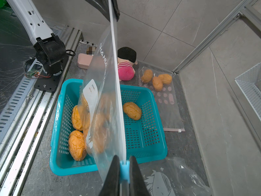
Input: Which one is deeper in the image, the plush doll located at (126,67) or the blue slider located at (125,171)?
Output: the plush doll
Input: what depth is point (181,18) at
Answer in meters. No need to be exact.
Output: about 0.60 m
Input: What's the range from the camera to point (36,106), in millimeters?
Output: about 383 mm
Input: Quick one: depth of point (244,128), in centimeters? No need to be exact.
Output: about 47 cm
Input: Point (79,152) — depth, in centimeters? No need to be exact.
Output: about 31 cm
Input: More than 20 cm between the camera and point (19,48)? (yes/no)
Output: yes
